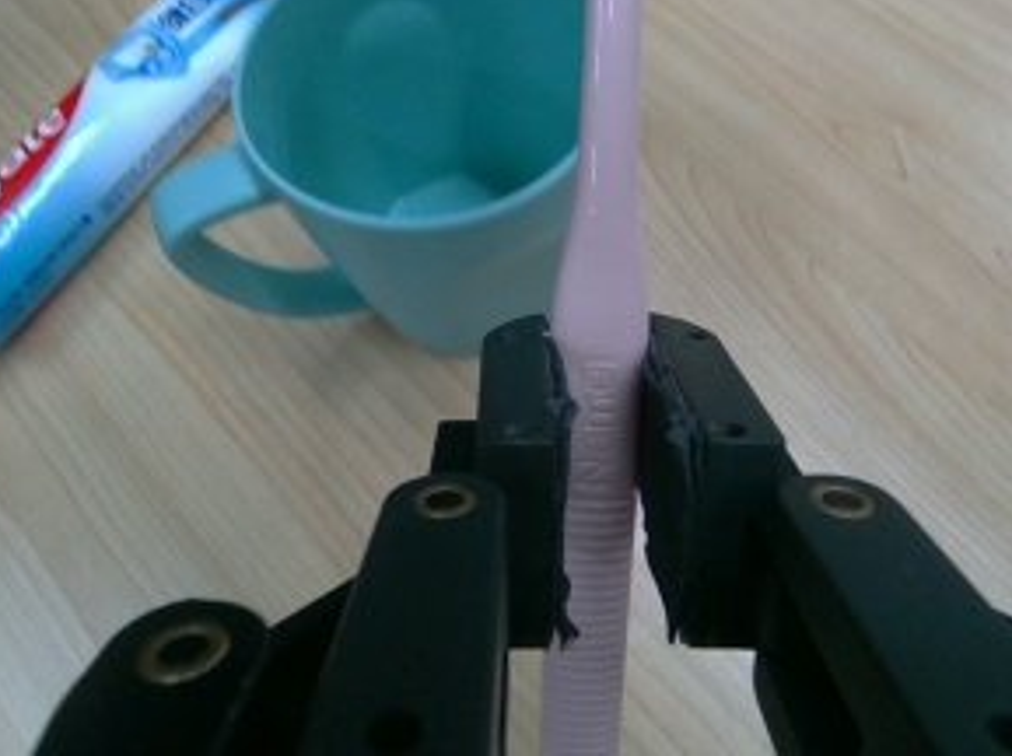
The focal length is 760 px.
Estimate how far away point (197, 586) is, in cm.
22.8
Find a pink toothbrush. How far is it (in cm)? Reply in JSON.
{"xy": [600, 267], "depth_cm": 8.8}
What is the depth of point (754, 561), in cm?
7.6
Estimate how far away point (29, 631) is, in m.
0.226
